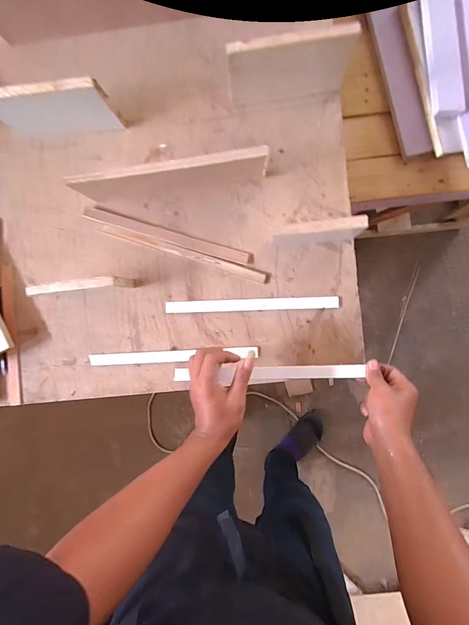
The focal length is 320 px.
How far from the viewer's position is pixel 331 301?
22.12 inches

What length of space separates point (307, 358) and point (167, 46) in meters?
0.603

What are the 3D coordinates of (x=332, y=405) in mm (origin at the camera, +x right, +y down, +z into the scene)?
(387, 369, 1251)

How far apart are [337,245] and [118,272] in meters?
0.399

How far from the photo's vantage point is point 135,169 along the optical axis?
0.486 m

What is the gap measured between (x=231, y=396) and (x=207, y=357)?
0.209ft

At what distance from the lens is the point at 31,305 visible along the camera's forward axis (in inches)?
23.00

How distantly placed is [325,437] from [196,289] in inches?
38.08

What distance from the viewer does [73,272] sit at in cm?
58.3

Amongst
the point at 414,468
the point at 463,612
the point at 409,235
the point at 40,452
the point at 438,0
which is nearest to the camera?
the point at 463,612

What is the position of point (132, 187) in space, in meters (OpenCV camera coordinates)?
(-0.186, -0.227, 0.573)

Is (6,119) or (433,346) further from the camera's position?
(433,346)

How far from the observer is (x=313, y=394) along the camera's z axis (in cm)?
127.6

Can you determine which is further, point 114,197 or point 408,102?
point 408,102

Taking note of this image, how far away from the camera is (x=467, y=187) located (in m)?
0.668

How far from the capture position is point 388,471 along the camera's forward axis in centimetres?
41.5

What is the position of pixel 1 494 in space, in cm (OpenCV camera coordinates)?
(-92.0, 72.1, 124.9)

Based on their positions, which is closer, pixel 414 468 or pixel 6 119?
pixel 414 468

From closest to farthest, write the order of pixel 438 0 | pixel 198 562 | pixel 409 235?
pixel 198 562
pixel 438 0
pixel 409 235

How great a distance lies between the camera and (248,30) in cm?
54.4

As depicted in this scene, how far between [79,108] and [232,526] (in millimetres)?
744

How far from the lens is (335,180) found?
0.557m

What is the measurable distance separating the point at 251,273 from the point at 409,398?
31.4 cm
